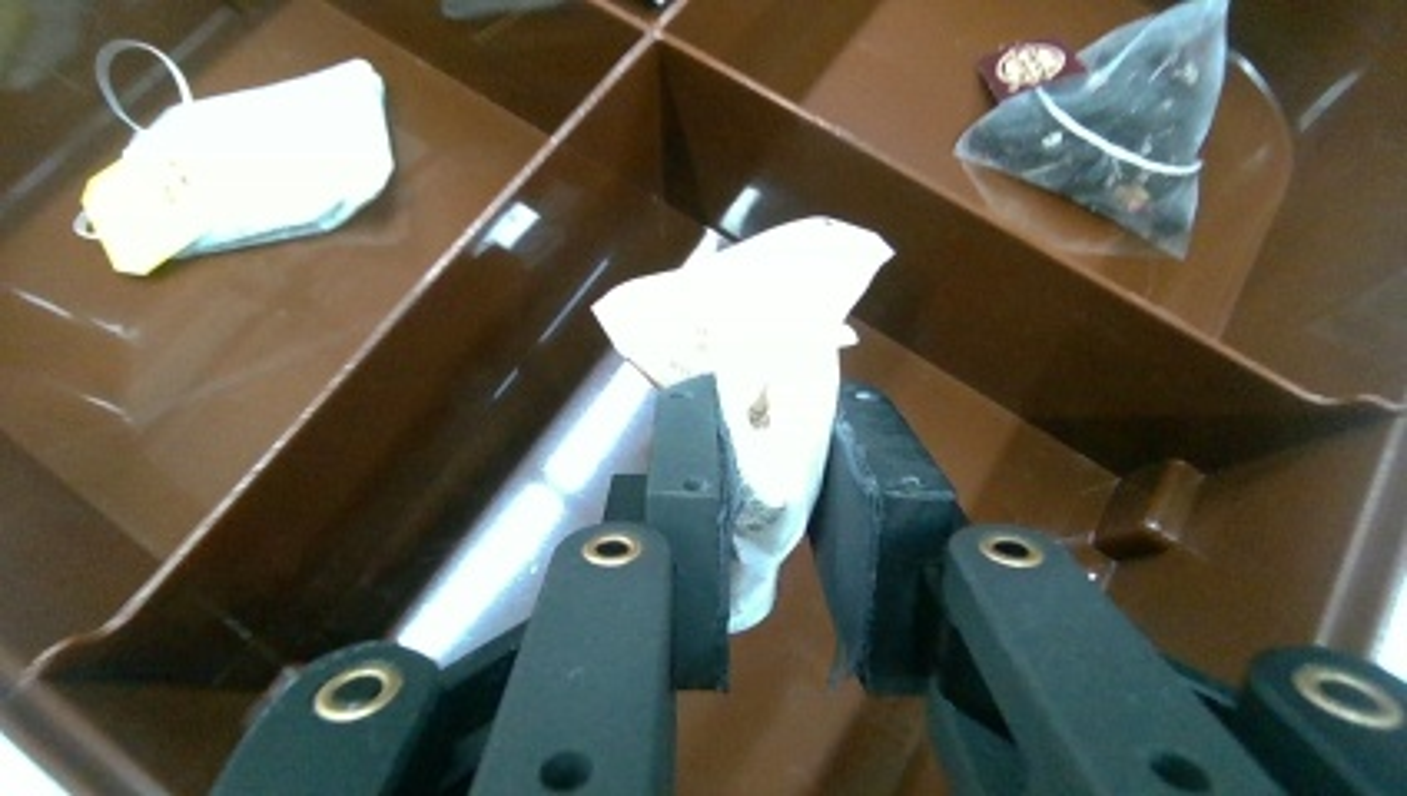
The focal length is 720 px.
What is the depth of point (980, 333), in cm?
13.7
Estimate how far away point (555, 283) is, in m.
0.14
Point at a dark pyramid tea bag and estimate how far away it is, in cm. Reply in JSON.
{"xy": [1110, 140], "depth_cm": 15.5}
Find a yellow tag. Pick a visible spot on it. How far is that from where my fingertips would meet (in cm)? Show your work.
Where the fingertips would meet: at (765, 446), depth ≈ 11.4 cm
Yellow tag: at (147, 217), depth ≈ 15.5 cm
Forward = object depth − fingertip depth = 15.5 − 11.4 = 4.1 cm
Right of the fingertips ≈ -13.0 cm
Down from the fingertips ≈ -4.7 cm
Straight-line distance = √(forward² + right² + down²) = √(4.1² + (-13.0)² + (-4.7)²) = 14.4 cm
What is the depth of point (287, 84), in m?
0.17
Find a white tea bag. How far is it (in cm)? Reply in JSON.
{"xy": [748, 313], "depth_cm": 9.5}
